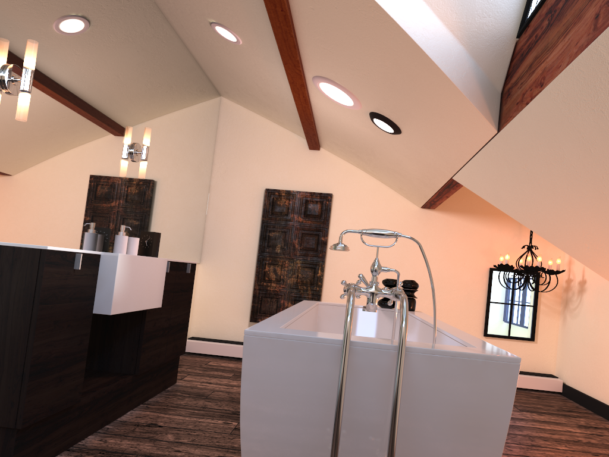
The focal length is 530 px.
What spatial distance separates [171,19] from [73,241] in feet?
6.06

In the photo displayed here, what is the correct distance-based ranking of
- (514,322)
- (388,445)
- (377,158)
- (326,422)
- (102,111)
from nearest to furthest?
(388,445), (326,422), (102,111), (377,158), (514,322)

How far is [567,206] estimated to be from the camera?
2.19 m

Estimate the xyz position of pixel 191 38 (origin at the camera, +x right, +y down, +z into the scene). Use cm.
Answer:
(-83, -155, 388)

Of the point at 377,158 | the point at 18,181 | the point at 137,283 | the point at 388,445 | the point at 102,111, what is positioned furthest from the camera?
the point at 377,158

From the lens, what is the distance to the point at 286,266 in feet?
16.3

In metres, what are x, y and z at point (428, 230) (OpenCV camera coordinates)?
(1.17, -0.18, 4.95)

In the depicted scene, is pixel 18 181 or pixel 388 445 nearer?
pixel 388 445

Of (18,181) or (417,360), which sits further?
(18,181)

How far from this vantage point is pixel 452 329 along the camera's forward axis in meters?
2.29

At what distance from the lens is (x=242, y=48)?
3492 mm

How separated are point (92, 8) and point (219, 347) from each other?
3.00 metres

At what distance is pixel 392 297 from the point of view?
1.80 m

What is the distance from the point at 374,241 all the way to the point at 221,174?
163 cm

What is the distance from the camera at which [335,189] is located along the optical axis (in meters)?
5.06

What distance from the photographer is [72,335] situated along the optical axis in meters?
2.13

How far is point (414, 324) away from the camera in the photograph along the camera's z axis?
3.04 m

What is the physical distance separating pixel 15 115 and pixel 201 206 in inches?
109

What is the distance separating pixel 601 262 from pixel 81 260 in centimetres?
215

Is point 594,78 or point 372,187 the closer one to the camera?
point 594,78

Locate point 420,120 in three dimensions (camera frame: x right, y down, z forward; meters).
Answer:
(0.64, -0.71, 2.89)

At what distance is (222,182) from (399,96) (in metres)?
2.74

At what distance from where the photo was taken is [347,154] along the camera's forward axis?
15.6 feet
